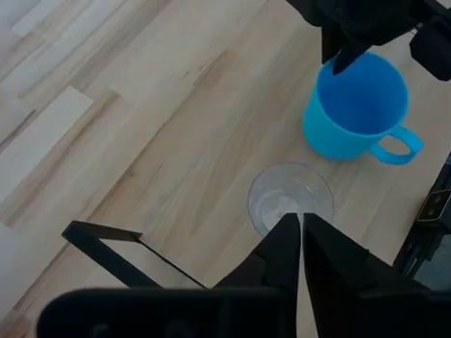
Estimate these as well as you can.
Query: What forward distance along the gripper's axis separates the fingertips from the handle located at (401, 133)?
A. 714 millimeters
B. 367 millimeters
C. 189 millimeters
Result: C.
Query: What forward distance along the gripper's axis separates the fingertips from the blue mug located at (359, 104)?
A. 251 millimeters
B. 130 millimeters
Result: A.
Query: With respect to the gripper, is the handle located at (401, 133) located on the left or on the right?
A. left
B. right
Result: B.
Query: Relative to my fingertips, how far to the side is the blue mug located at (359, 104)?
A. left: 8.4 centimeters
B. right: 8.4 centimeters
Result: B.
